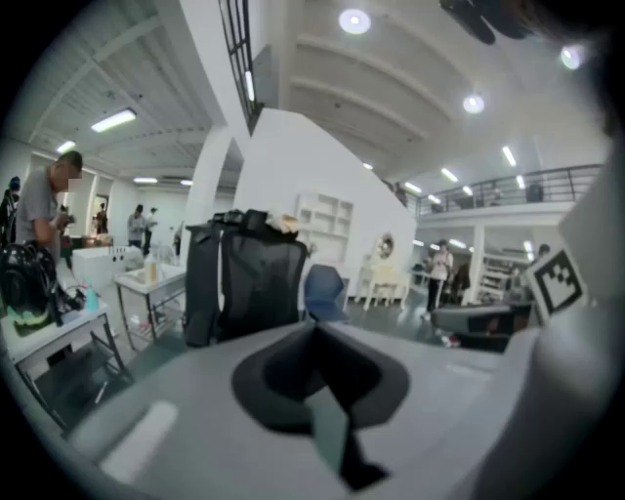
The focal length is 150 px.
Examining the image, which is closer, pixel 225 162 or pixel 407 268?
pixel 225 162

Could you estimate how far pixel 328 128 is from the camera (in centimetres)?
516.9

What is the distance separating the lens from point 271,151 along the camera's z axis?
2.42 m

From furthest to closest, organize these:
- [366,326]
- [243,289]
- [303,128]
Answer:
[303,128] > [366,326] > [243,289]

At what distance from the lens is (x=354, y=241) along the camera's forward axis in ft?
9.38

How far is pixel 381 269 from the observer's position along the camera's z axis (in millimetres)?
2712

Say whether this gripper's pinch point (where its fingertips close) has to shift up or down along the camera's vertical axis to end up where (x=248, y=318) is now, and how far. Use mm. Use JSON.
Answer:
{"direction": "down", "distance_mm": 341}

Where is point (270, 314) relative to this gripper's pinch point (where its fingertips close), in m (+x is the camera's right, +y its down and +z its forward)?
(-0.252, 0.335, 0.710)

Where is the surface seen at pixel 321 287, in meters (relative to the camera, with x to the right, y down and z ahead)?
(0.103, 0.387, 1.484)

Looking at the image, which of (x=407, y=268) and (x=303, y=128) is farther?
(x=407, y=268)

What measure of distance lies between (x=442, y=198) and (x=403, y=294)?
177.26 inches

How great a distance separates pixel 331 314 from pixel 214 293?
1.06m

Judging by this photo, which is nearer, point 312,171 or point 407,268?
point 312,171

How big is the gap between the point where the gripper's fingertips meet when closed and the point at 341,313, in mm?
1366

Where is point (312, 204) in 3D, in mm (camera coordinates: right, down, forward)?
(4, -778, 2435)

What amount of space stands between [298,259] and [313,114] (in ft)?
21.07

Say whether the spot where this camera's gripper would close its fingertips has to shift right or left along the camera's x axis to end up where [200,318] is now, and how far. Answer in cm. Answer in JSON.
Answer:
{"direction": "left", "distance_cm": 44.8}

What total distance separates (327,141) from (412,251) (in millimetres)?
3222

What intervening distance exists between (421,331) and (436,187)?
302.19 inches

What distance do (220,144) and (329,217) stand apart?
205.5cm

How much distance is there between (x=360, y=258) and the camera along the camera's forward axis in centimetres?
290.8

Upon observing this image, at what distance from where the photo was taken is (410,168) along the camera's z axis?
17.906 feet

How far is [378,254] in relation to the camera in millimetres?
2928

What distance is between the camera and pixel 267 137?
2372mm

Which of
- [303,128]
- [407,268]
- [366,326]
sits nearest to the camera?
[366,326]

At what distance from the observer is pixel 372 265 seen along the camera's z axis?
112.10 inches

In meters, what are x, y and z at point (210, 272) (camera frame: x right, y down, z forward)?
(-0.860, 0.194, 1.097)
